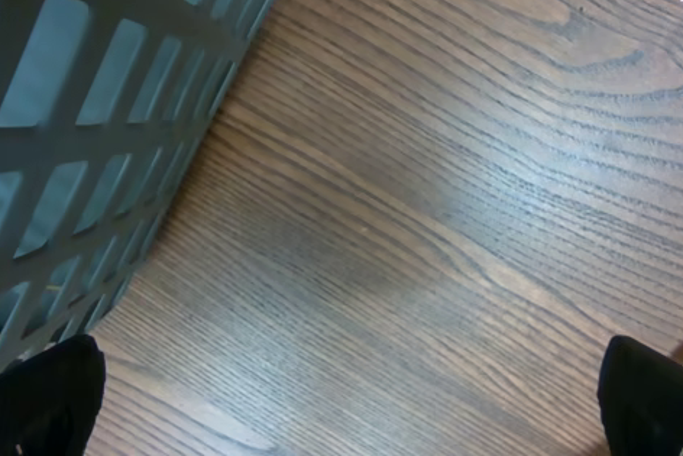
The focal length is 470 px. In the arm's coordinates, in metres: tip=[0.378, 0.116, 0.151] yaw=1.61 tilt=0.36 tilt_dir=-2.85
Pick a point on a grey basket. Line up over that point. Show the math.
Grey basket: at (3, 154)
Going straight down, the gripper lands at: (371, 228)
Offset right in the image ≈ -0.064 m
Offset up in the image ≈ 0.042 m
Image right, in the arm's axes = (cos(yaw), sin(yaw)) = (cos(1.61), sin(1.61)) = (-0.039, 0.999)
Image up, in the arm's axes = (-sin(yaw), cos(yaw)) = (-0.999, -0.039)
Move = offset right * image right + offset up * image up = -0.064 * (-0.039, 0.999) + 0.042 * (-0.999, -0.039) = (-0.039, -0.066) m
New position = tip + move = (0.378, 0.116) + (-0.039, -0.066) = (0.339, 0.050) m
Distance to move = sqrt((-0.039)^2 + (-0.066)^2) = 0.077 m
Lined up before the move (within 0.02 m)? 0.077 >= 0.02, so no
